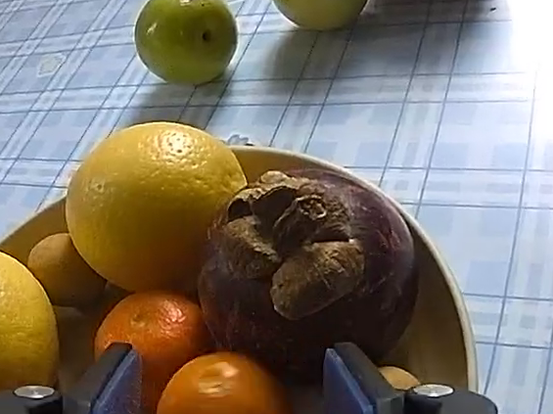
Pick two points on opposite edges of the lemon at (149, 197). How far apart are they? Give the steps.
Actual span ≈ 5.5 cm
Endpoints: (109, 280), (186, 125)
Apparent span = √((186 - 109)² + (280 - 125)²) = 173 px
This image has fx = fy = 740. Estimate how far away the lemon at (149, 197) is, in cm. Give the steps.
Depth = focal length · actual span / apparent span = 740 · 5.5 / 173 = 23.5 cm
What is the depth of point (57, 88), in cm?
39.4
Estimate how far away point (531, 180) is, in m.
0.231
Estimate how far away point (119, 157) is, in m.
0.231
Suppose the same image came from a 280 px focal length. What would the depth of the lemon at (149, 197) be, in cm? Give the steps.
Depth = focal length · actual span / apparent span = 280 · 5.5 / 173 = 8.9 cm
